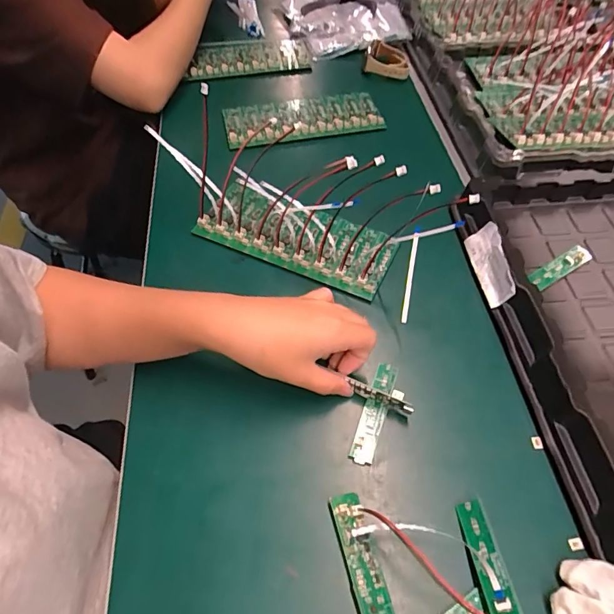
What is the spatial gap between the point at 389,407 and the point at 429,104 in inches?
16.84

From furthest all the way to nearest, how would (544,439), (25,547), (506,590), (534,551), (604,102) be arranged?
1. (604,102)
2. (544,439)
3. (534,551)
4. (506,590)
5. (25,547)

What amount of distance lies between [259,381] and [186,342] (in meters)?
0.076

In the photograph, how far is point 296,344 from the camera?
0.982ft

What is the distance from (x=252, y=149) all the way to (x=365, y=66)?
0.223 meters

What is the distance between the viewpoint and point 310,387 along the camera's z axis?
32.2cm

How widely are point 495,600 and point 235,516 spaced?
16.8cm

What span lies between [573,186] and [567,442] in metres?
0.273

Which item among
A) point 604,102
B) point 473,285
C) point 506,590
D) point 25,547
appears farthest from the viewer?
point 604,102

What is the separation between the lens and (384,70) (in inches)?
24.26

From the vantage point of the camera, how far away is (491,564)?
0.274 m

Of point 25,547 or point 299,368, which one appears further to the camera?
point 299,368

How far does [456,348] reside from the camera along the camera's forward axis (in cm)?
38.3

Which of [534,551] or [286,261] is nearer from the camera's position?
[534,551]

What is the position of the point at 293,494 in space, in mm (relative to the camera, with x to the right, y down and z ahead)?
(-9, 131, 309)

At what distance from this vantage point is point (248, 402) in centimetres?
35.0

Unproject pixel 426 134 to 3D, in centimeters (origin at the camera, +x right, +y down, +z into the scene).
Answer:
(14.8, -21.5, 55.0)

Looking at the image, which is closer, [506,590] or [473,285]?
[506,590]

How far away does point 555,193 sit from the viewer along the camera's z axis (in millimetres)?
454

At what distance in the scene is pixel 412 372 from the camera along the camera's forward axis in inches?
14.68

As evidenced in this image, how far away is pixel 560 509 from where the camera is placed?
0.308 meters

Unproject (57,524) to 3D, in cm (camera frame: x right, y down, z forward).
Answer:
(-12.8, 11.2, 22.7)

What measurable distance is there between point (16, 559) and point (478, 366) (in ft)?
1.097
